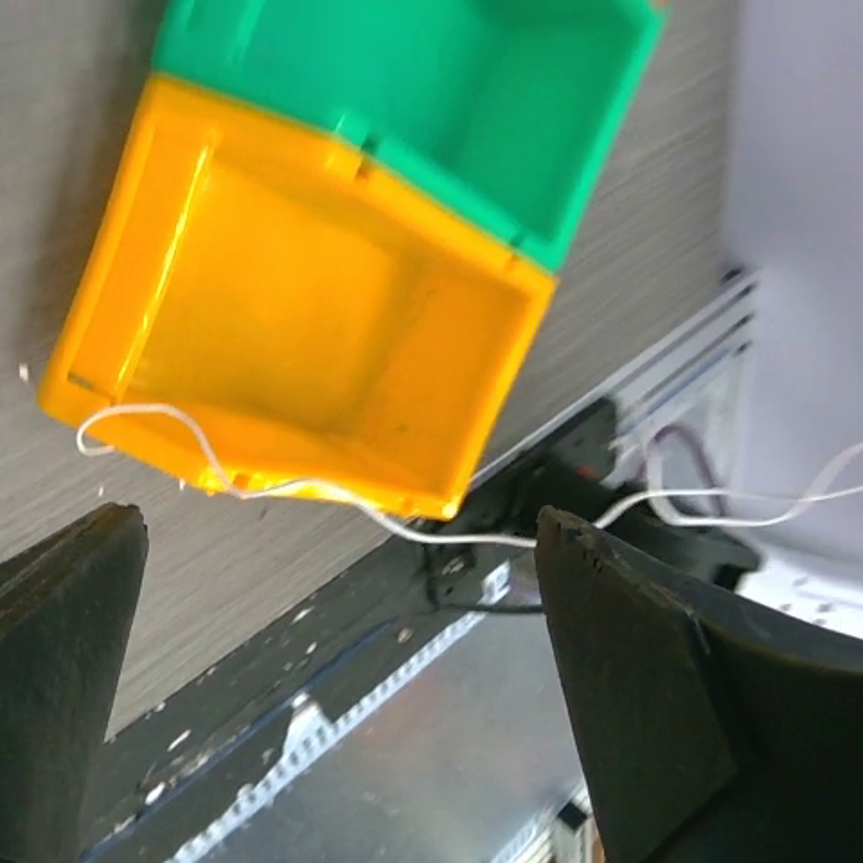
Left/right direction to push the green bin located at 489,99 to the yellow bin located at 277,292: left.
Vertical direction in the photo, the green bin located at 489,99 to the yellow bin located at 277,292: down.
